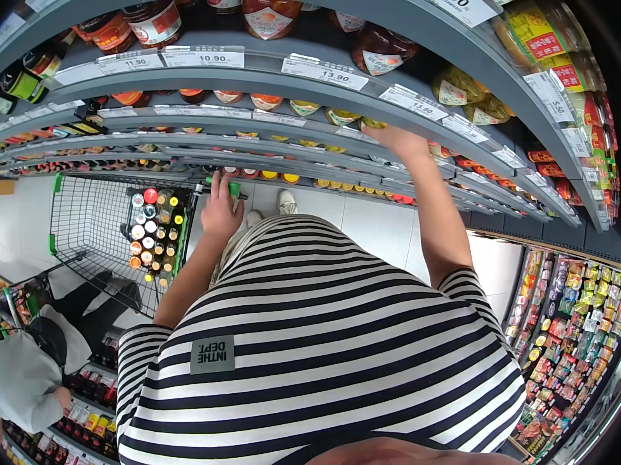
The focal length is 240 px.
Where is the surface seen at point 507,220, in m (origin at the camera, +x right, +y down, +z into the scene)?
(1.151, -0.078, 1.035)

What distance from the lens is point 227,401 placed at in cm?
14.7

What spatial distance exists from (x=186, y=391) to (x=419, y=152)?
0.440 m

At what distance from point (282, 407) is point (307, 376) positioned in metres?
0.034

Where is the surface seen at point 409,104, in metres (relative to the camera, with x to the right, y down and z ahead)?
(0.136, -0.173, 0.270)

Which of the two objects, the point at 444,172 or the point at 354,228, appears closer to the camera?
the point at 444,172

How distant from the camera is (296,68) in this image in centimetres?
22.9

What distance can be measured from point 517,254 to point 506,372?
3.019m

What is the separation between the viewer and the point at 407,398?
5.86 inches

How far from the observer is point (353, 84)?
252mm

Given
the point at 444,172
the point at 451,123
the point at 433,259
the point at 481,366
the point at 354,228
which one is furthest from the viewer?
the point at 354,228

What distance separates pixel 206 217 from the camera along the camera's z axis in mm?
509

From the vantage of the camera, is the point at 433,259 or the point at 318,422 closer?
the point at 318,422

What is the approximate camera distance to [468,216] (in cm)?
137.3

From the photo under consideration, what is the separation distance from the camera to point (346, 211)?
155.6cm

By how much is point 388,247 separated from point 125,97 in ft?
5.396

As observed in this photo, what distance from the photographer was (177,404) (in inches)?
5.57

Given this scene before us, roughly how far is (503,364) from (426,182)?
0.292 m

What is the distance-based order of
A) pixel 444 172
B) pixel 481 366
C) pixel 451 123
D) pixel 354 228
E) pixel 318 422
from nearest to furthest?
pixel 318 422 → pixel 481 366 → pixel 451 123 → pixel 444 172 → pixel 354 228

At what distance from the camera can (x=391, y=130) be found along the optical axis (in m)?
0.374

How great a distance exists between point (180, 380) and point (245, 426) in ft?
0.249

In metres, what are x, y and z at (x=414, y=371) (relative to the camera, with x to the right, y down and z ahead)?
(0.091, 0.119, 0.167)
